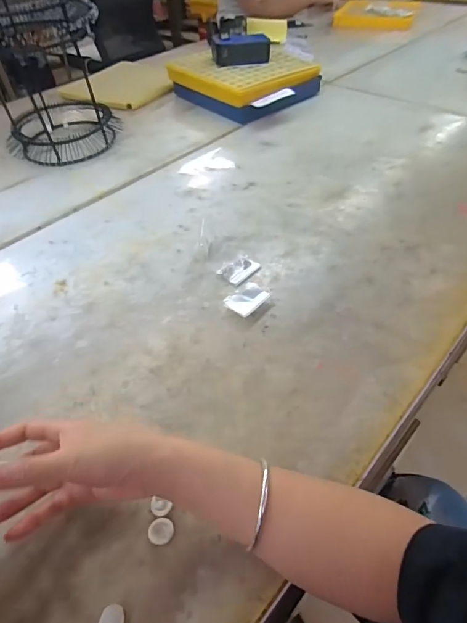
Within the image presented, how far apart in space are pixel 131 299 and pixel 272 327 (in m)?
0.19

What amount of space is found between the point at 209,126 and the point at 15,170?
41.2 cm

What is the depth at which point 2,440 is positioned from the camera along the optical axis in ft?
1.01

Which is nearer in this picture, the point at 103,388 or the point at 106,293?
the point at 103,388

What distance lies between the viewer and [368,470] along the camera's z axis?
0.34 meters

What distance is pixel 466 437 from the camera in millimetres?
1103

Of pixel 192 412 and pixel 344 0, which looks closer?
pixel 192 412

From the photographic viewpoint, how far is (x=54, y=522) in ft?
1.06

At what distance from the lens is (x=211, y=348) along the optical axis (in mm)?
448

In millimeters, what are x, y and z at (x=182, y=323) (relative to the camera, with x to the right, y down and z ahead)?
(-63, 15, 476)

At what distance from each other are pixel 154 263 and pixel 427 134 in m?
0.61

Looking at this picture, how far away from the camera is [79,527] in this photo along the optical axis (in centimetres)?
32.4

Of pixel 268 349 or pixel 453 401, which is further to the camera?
pixel 453 401

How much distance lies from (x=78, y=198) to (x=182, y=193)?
18.3cm

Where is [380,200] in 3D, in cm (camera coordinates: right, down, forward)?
(24.2, -18.2, 63.5)

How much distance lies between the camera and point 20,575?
30.0cm

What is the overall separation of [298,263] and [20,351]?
0.37 m

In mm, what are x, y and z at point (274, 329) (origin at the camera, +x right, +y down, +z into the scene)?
(49, 22, 461)

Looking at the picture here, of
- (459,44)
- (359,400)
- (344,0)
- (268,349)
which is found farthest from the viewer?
(344,0)

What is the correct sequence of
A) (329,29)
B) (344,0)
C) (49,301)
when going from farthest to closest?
(344,0)
(329,29)
(49,301)

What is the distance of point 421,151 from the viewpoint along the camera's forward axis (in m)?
0.74

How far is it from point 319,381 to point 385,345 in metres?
0.09

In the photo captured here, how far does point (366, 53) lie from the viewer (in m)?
1.14
